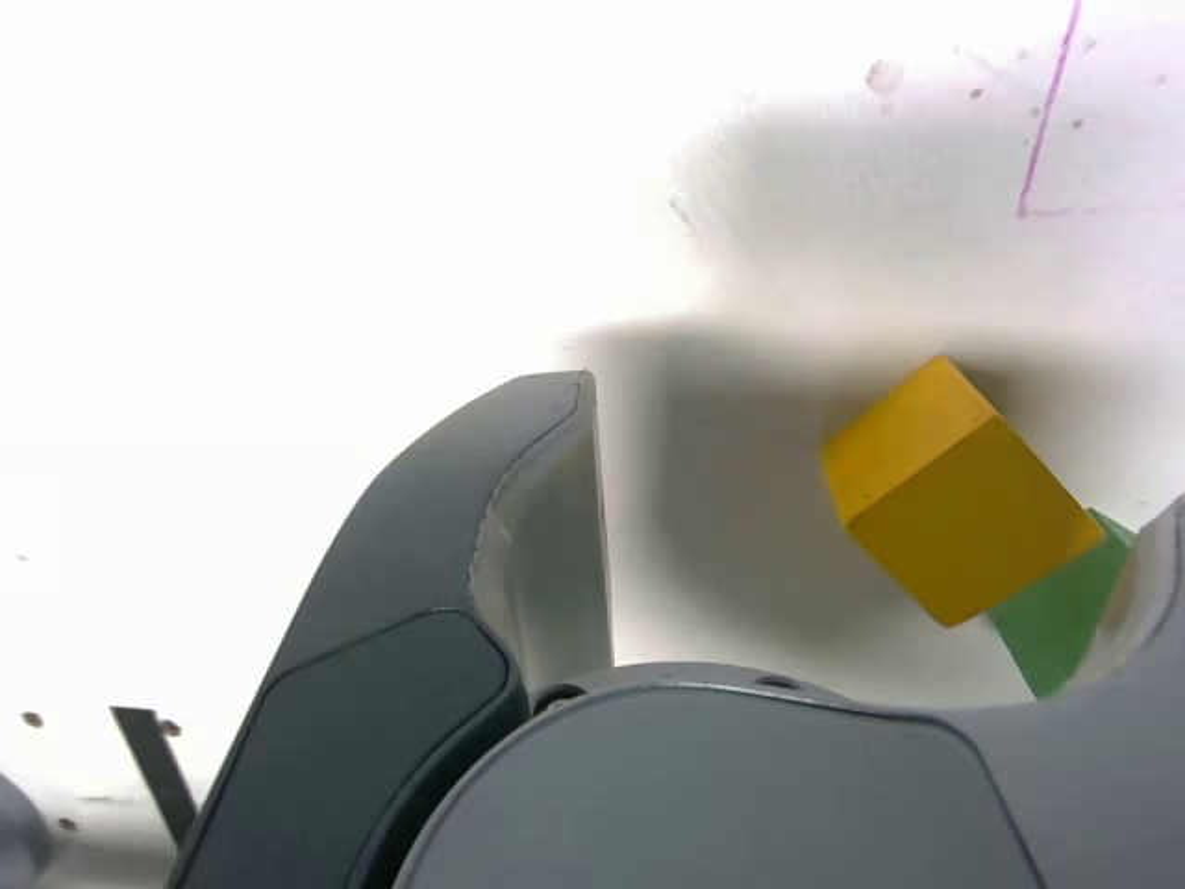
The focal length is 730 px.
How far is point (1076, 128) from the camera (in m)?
0.155
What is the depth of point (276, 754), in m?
0.064
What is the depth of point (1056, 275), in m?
0.169
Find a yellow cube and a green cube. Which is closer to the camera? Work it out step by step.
Yellow cube: pixel (954, 493), depth ≈ 15.3 cm
Green cube: pixel (1058, 621), depth ≈ 18.4 cm
Compare the depths: 15.3 < 18.4
Closer to the camera: yellow cube
